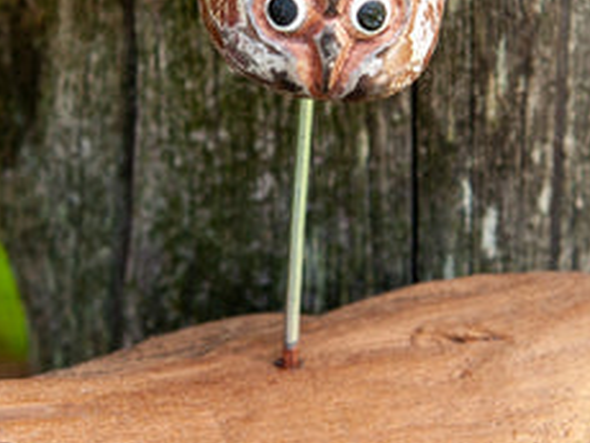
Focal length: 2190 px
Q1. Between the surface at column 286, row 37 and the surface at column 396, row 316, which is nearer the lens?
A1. The surface at column 286, row 37.

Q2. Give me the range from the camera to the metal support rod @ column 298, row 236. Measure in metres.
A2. About 0.492m.

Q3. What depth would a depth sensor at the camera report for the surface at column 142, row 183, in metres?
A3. About 0.548m.

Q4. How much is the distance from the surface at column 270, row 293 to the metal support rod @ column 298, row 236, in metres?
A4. About 0.061m.

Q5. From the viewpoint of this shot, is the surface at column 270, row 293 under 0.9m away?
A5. Yes.

